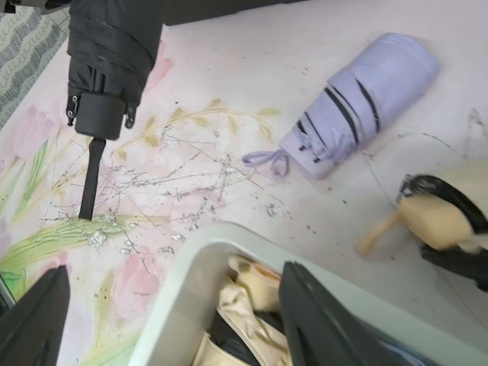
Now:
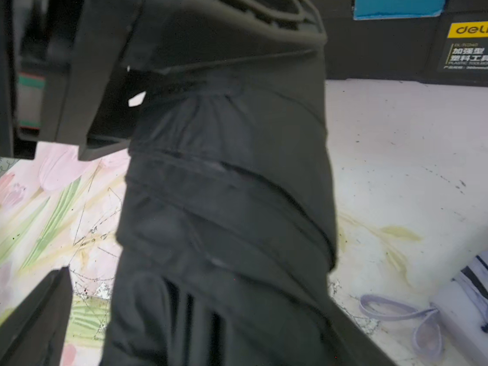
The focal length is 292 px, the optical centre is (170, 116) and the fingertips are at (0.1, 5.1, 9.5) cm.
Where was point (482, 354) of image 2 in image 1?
[300, 163]
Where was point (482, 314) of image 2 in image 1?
[300, 141]
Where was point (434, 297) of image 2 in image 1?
[281, 142]
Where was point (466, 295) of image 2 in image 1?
[294, 135]
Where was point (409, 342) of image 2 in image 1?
[270, 173]
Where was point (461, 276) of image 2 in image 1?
[295, 125]
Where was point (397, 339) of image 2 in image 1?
[264, 175]
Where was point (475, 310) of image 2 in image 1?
[297, 141]
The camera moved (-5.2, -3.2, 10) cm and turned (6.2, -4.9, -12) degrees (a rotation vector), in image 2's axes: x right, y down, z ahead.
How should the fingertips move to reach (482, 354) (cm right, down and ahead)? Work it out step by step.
Same point in image 1: (300, 163)
Lens distortion: small
Without the rotation = (300, 163) rotated by (-6.2, 4.9, 12) degrees = (318, 230)
Parallax in x = 318 - 482 = -164 px
Pixels from centre = 318 - 170 = 148 px
Depth = (focal length × move right - pixels from centre × move ahead) / parallax = (292 × (-5.2) - 148 × 10) / (-164) = (-1518.4 - 1480) / (-164) = -2998.4 / (-164) = 18.3 cm
Right of the camera ≈ 19.6 cm
Down from the camera ≈ 14.0 cm
From the fingertips = (right, down, depth) - fingertips = (19.6, 14.0, 18.3) - (0.1, 5.1, 9.5) = (19.5, 8.9, 8.8) cm
Between the fingers? no
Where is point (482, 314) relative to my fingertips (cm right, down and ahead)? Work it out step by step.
Same point in image 1: (300, 141)
Lens distortion: small
Without the rotation = (300, 141) rotated by (-6.2, 4.9, 12) degrees = (322, 206)
Parallax in x = 322 - 482 = -160 px
Pixels from centre = 322 - 170 = 152 px
Depth = (focal length × move right - pixels from centre × move ahead) / parallax = (292 × (-5.2) - 152 × 10) / (-160) = (-1518.4 - 1520) / (-160) = -3038.4 / (-160) = 19.0 cm
Right of the camera ≈ 20.4 cm
Down from the camera ≈ 12.1 cm
From the fingertips = (right, down, depth) - fingertips = (20.4, 12.1, 19.0) - (0.1, 5.1, 9.5) = (20.3, 7.0, 9.5) cm
Between the fingers? no
